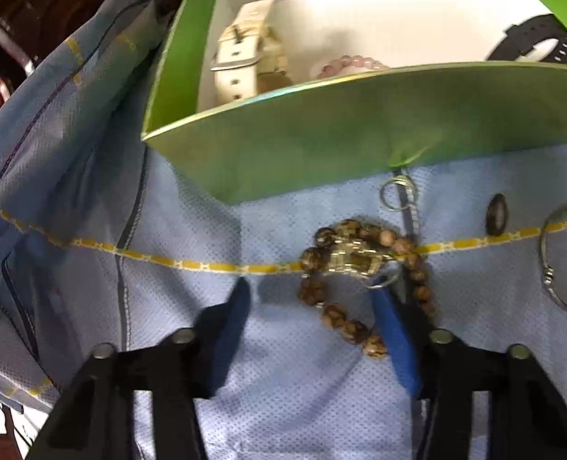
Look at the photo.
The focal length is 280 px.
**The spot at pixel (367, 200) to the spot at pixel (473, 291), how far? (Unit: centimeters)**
about 7.4 centimeters

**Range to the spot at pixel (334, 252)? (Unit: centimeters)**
about 13.6 centimeters

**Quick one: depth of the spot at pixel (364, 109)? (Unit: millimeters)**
about 92 millimeters

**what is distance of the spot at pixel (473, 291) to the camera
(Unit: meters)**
about 0.114 meters

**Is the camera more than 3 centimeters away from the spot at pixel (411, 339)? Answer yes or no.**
yes

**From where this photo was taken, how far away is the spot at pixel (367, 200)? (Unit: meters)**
about 0.142 meters

